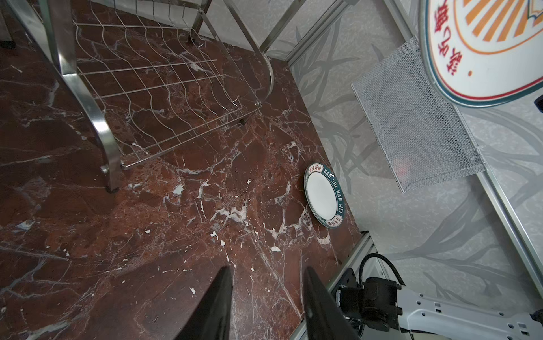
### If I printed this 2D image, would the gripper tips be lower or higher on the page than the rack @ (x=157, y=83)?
Lower.

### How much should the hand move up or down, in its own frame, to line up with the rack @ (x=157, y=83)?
Up: 0.060 m.

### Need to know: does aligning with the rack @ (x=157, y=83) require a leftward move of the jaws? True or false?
true

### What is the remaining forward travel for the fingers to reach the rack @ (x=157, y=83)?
0.363 m.

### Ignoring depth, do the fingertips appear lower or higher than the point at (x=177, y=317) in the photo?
Higher.

